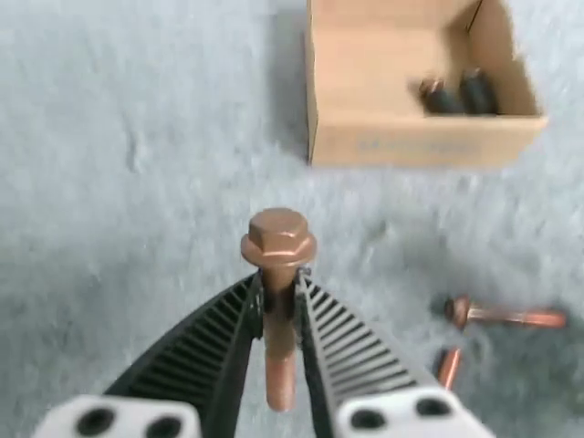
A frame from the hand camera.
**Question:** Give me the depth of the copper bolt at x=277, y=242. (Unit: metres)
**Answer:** 0.115 m.

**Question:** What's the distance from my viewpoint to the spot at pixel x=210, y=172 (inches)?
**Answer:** 11.8 in.

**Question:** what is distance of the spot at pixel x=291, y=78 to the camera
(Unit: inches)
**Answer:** 13.2 in.

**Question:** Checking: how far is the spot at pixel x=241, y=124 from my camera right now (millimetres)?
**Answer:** 317 mm.

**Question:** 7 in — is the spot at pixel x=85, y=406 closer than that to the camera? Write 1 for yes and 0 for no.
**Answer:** 1

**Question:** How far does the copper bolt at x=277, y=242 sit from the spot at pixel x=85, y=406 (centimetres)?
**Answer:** 5.9 cm.

